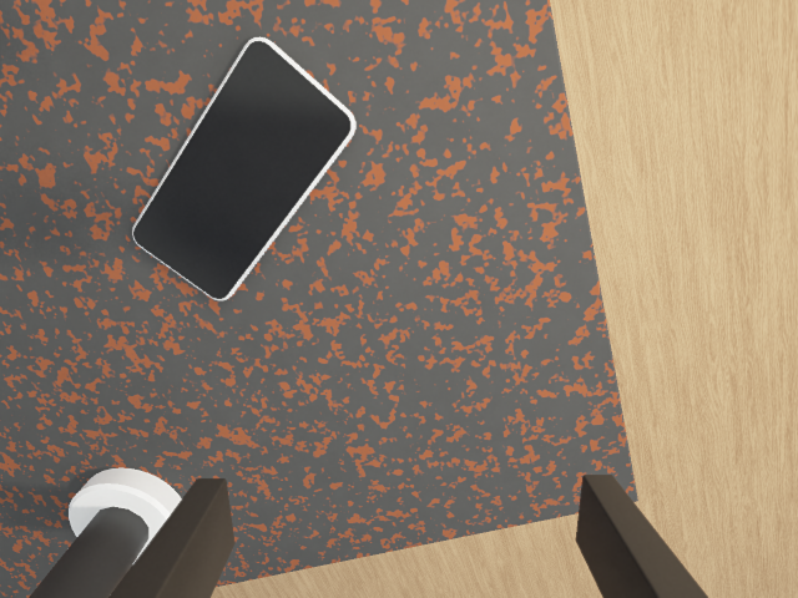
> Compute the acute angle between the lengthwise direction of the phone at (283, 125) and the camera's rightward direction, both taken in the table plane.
50 degrees
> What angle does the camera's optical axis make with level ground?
68 degrees
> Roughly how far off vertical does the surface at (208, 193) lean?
90 degrees
